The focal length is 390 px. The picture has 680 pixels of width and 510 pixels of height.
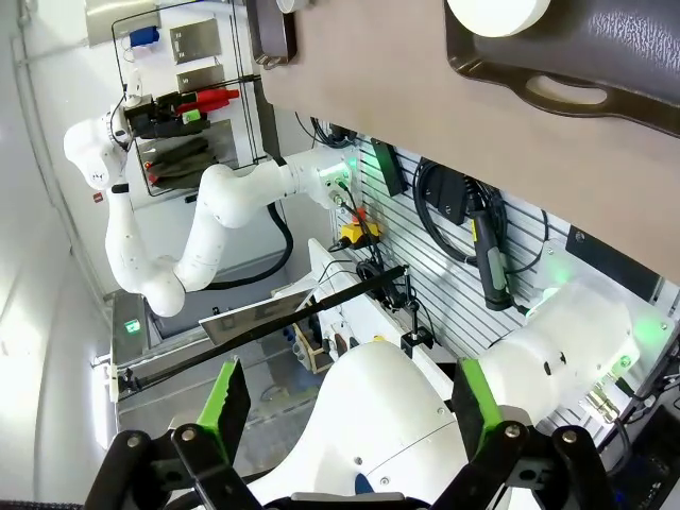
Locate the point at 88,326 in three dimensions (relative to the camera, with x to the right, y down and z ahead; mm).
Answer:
(-2960, 728, 3714)

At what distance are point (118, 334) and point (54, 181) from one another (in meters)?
2.082

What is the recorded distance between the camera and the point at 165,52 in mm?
3082

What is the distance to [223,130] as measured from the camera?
406.6 cm

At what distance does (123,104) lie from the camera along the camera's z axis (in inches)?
27.40

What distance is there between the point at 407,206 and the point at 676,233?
670 mm

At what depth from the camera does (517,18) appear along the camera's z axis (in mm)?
238

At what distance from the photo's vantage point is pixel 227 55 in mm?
3420

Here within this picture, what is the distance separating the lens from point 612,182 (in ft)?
0.908

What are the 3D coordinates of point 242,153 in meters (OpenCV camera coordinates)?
(-1.209, -1.295, 4.302)

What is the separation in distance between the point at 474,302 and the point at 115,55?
3.886m

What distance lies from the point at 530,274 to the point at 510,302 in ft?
0.205

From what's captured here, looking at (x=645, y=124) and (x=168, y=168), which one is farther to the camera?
(x=168, y=168)

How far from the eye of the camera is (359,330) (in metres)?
1.266

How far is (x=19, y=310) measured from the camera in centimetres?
230.9

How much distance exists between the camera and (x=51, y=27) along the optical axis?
2368 millimetres

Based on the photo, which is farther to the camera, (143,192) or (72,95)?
(143,192)

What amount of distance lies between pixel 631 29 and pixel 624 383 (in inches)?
17.69

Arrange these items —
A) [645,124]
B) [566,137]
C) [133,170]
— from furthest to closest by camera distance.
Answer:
[133,170] > [566,137] > [645,124]

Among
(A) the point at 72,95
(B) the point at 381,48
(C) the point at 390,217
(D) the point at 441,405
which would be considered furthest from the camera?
(A) the point at 72,95

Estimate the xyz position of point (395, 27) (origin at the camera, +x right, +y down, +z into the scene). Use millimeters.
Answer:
(69, -325, 458)

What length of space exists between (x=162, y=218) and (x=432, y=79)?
4.605 metres
